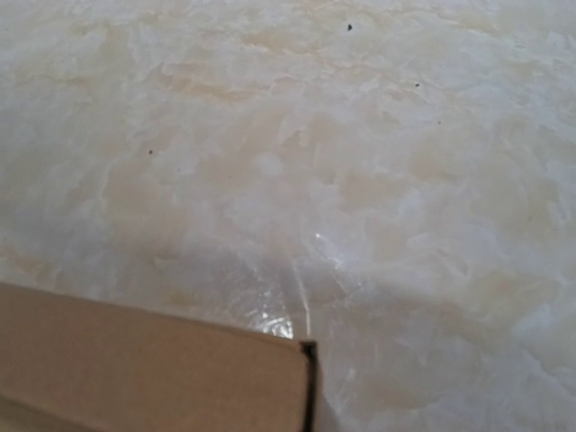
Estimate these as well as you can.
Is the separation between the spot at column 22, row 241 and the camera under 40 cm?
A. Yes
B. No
A
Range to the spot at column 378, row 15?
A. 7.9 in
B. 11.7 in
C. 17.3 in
B
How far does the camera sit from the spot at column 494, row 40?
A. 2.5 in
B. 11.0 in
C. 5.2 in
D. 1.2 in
B
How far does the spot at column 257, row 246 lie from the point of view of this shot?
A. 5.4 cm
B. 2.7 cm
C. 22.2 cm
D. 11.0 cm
C
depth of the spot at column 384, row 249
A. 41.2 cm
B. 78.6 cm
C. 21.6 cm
C
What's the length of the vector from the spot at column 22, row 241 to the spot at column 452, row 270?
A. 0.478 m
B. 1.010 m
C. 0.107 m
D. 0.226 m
D
